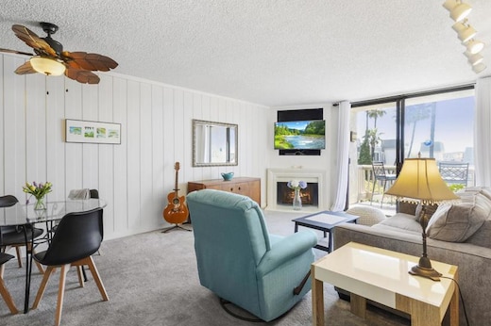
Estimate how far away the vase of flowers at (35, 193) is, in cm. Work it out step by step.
Opposite edges: (22, 190), (52, 190)
Actual span ≈ 27.5 cm
Span in the image = 52 - 22 = 30 px
Focal length ≈ 260 px
Depth = focal length · actual span / span in the image = 260 · 27.5 / 30 = 238.3 cm
